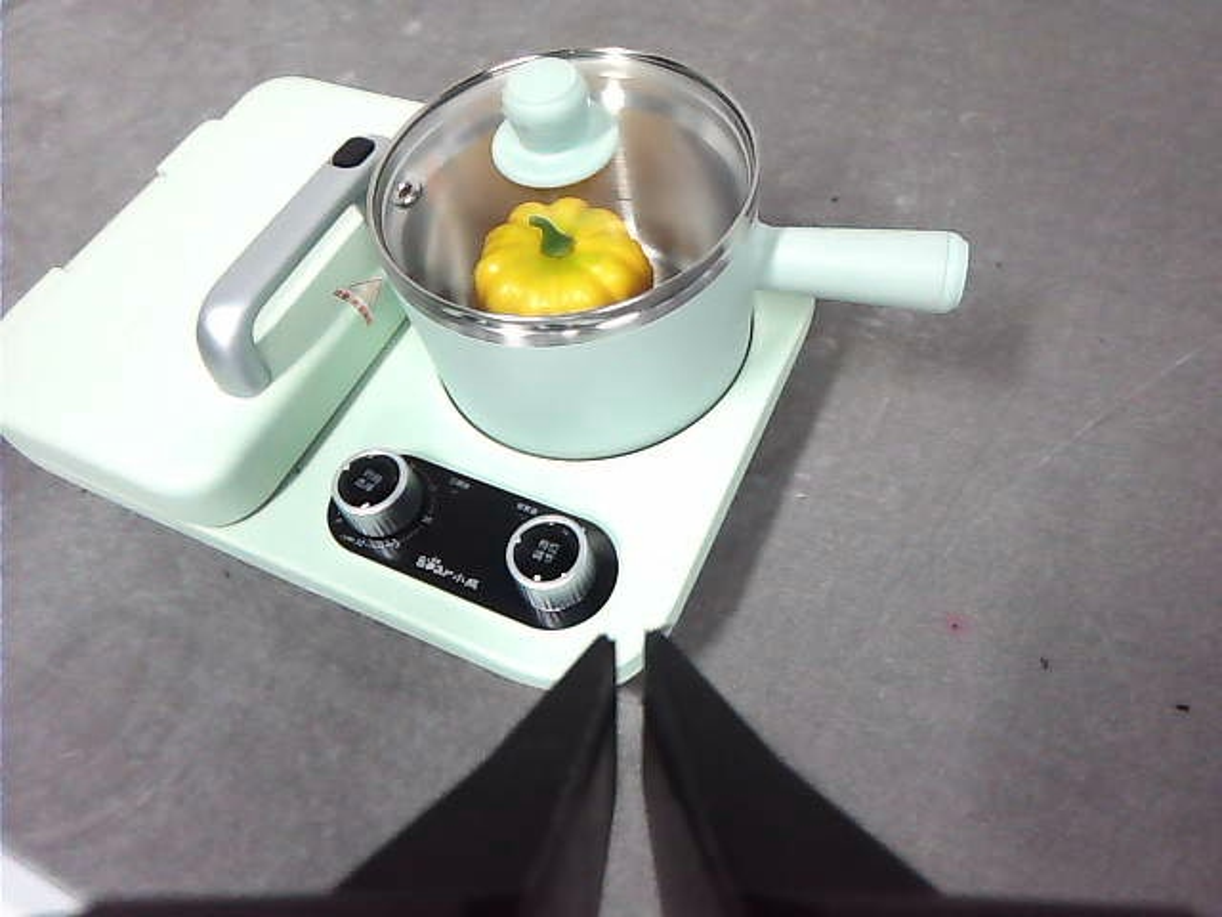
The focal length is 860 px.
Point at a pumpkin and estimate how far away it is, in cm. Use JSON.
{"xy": [562, 260], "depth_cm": 37.5}
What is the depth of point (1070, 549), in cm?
39.0
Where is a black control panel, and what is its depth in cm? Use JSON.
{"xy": [470, 547], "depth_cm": 35.8}
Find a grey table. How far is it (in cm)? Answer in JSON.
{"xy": [993, 575], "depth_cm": 38.7}
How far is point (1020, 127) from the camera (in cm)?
54.1
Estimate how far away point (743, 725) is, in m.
0.094
